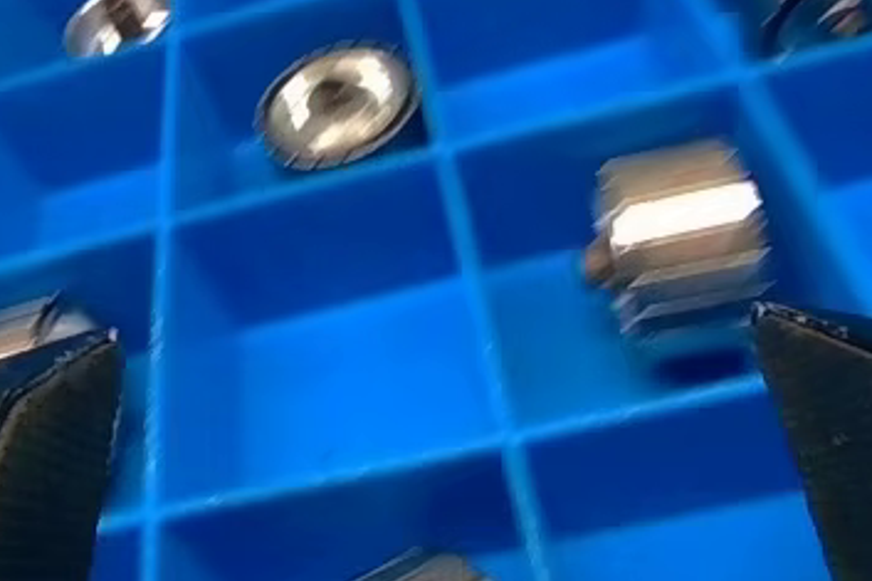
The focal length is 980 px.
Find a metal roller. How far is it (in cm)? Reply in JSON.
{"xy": [680, 253], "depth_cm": 15.1}
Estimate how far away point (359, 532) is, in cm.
14.4
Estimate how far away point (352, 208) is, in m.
0.176
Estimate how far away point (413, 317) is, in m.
0.188
